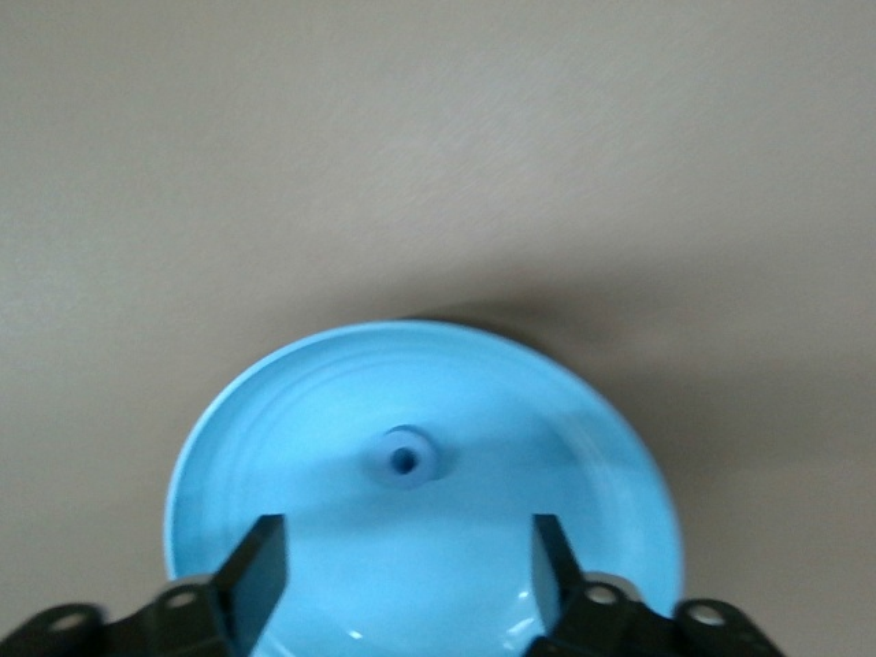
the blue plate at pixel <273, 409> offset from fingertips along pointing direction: 4.6 centimetres
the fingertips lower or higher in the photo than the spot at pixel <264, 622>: higher
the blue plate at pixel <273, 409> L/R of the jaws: left
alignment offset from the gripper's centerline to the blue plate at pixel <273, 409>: left by 5.6 centimetres; up by 2.9 centimetres
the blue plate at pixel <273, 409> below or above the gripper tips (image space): above
